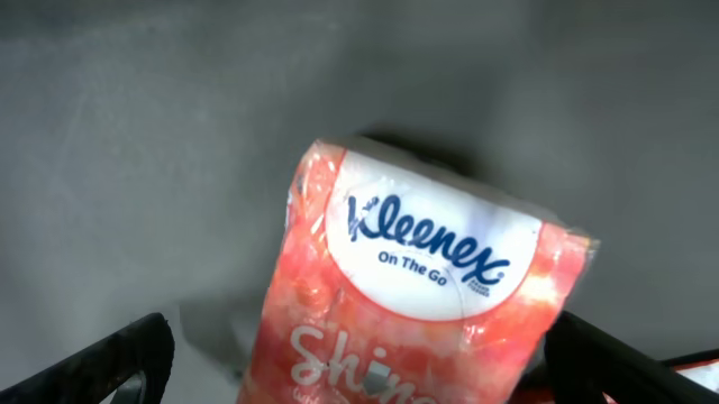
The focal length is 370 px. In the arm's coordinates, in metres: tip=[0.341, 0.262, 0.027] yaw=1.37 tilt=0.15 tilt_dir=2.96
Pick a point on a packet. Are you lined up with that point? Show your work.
Packet: pixel (428, 271)
Where the gripper would land: (356, 331)
Gap right in the picture ~ 0.014 m
Gap up in the picture ~ 0.026 m
Picture right, in the arm's axes = (cos(yaw), sin(yaw)) = (cos(1.37), sin(1.37)) = (0.199, 0.980)
Picture up, in the arm's axes = (-sin(yaw), cos(yaw)) = (-0.980, 0.199)
Move = gap right * picture right + gap up * picture up = 0.014 * (0.199, 0.980) + 0.026 * (-0.980, 0.199) = (-0.023, 0.019) m
Target = tip + move = (0.341, 0.262) + (-0.023, 0.019) = (0.318, 0.281) m
Distance to move = sqrt((-0.023)**2 + 0.019**2) = 0.030 m
Lined up (within 0.02 m)? 0.030 >= 0.02, so no
